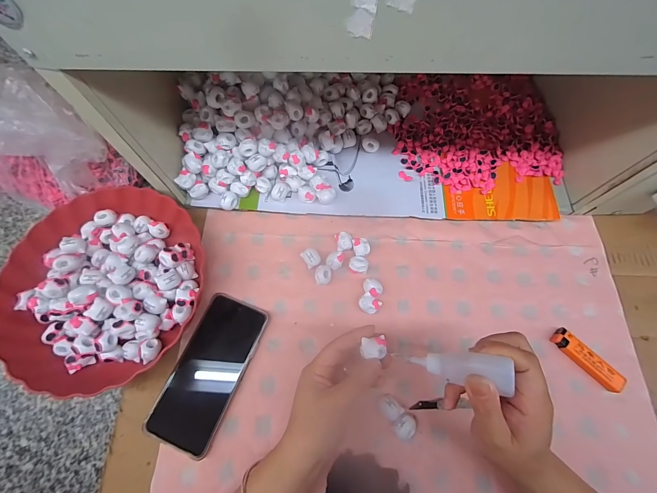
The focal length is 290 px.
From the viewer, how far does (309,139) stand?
0.420 metres

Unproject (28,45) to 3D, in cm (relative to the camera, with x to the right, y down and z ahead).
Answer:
(-20.3, -13.6, 19.4)

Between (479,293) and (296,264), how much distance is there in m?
0.244

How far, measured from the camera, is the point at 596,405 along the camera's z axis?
1.078 feet

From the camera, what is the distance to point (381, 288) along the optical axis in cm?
36.1

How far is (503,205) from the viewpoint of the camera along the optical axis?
0.405 metres

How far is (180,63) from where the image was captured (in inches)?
8.19

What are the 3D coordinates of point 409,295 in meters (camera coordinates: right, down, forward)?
(0.106, 0.064, 0.373)

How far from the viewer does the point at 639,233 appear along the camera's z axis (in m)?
0.406

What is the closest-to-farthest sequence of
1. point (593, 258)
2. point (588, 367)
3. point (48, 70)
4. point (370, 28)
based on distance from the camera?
point (370, 28) < point (48, 70) < point (588, 367) < point (593, 258)

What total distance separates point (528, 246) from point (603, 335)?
0.439ft

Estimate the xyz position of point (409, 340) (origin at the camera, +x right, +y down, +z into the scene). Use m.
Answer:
(0.099, 0.115, 0.349)

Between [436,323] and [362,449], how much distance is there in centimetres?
16.6

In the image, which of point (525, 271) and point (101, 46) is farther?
point (525, 271)

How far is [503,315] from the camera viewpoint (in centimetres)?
36.7

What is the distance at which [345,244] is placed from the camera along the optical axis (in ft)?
1.252

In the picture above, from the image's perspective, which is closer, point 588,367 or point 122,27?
point 122,27

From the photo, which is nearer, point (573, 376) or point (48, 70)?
point (48, 70)

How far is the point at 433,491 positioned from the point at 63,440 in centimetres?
40.3

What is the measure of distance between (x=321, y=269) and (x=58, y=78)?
292mm

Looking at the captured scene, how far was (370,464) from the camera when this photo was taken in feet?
0.985

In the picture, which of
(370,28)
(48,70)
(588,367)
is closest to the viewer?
(370,28)

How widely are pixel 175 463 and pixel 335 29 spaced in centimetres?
42.4
